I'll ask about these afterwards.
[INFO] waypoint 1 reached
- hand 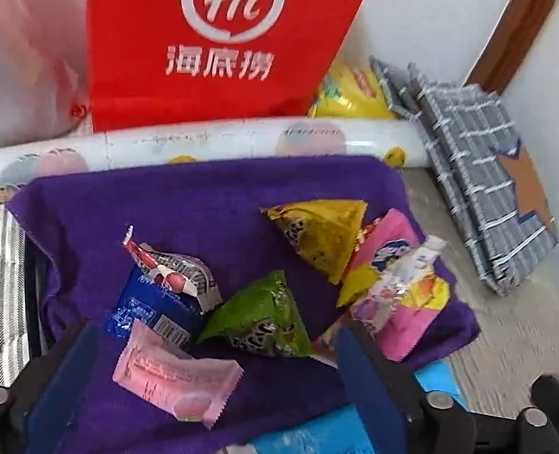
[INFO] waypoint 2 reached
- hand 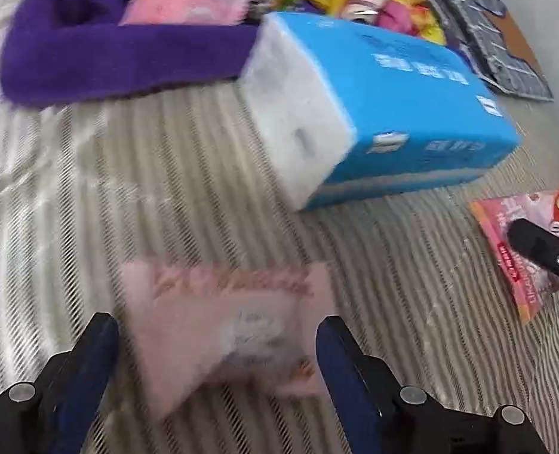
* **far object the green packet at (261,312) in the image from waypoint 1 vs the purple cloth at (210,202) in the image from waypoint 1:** purple cloth
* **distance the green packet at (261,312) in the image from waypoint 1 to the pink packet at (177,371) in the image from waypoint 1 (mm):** 60
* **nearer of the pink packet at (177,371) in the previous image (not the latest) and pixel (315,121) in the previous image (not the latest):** pink packet at (177,371) in the previous image (not the latest)
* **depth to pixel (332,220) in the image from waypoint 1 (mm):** 281
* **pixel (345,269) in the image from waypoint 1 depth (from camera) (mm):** 302
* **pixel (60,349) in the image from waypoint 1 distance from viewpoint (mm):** 83
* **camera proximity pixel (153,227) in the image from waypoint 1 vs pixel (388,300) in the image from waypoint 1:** pixel (388,300) in the image from waypoint 1
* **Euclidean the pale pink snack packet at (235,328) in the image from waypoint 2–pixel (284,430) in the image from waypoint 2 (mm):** 45
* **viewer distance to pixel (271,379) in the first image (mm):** 240
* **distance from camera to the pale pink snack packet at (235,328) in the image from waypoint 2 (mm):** 125
